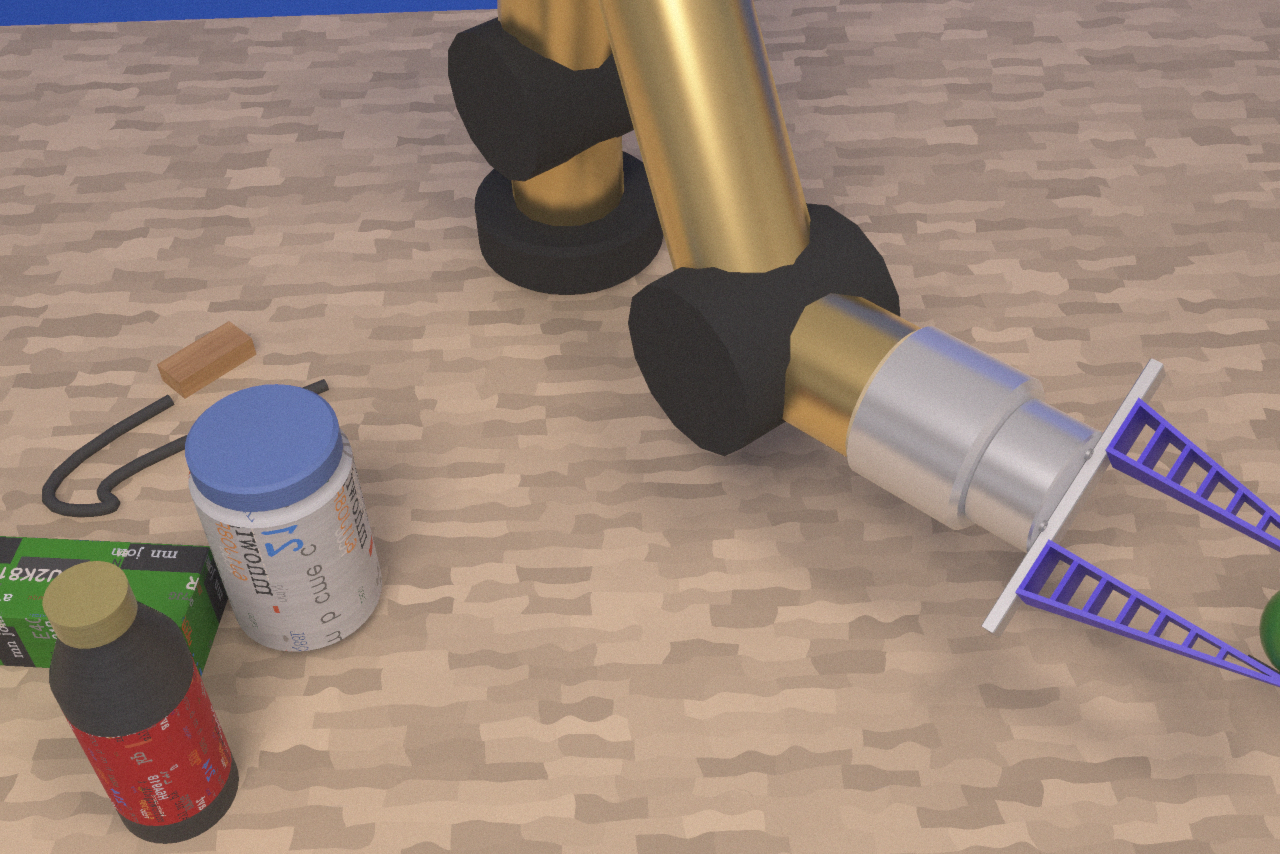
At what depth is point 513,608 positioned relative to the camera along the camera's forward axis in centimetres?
69.2

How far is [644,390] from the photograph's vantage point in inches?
31.21

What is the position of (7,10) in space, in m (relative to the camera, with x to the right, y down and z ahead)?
(-0.490, -0.323, 1.140)

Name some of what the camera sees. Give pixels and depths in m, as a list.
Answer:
- block [206,359]: 0.800 m
- jar [284,516]: 0.610 m

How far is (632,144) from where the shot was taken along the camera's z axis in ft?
3.123

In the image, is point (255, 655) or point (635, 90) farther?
point (255, 655)

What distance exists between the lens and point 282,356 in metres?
0.818

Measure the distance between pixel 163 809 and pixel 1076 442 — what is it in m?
0.392

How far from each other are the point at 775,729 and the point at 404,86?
560 mm

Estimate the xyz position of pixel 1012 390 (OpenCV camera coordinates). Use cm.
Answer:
(14.9, -1.5, 58.7)

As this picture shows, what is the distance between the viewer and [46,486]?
0.745m

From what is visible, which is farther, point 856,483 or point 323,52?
point 323,52

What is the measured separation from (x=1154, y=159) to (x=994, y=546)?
348 mm

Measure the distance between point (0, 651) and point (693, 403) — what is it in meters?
0.334

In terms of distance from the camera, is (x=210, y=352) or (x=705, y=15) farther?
(x=210, y=352)

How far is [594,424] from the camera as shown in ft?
2.545

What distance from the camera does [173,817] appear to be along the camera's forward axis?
598 mm

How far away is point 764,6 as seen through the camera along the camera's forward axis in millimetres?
1068
